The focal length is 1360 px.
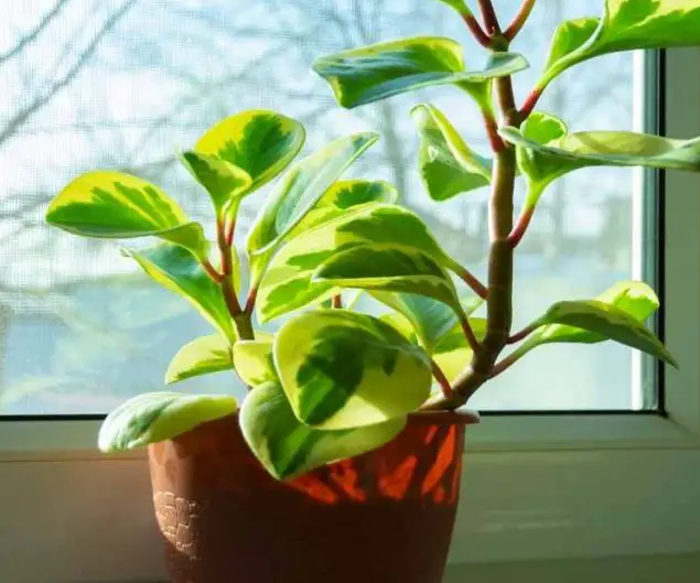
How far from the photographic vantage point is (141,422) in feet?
2.02

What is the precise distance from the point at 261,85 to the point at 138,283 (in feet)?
0.50

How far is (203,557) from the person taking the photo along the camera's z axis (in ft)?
2.12

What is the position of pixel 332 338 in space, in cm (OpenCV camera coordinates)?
(-1, 2, 59)

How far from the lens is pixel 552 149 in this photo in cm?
59

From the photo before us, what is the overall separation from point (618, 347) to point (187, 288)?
43 centimetres

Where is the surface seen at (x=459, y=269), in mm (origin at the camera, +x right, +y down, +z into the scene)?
(53, -11, 661)

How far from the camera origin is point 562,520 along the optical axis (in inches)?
35.4

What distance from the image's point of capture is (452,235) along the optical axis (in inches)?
36.2

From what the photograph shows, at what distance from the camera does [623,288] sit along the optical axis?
74cm

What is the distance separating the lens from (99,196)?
640 mm

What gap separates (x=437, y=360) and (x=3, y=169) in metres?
0.27

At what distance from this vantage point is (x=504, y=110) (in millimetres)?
660

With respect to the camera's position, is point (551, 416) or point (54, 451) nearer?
point (54, 451)

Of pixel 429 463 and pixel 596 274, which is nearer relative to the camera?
pixel 429 463

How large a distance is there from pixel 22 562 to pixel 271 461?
9.6 inches

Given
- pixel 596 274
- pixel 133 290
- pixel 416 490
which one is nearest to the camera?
pixel 416 490

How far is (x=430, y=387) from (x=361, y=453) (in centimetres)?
4

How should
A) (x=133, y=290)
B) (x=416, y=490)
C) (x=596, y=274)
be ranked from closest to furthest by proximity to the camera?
(x=416, y=490) < (x=133, y=290) < (x=596, y=274)

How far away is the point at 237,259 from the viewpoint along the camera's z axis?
2.24 feet

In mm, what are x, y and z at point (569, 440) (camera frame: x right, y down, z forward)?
(146, 99, 911)

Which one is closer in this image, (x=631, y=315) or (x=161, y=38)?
(x=631, y=315)

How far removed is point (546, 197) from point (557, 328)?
0.96 ft
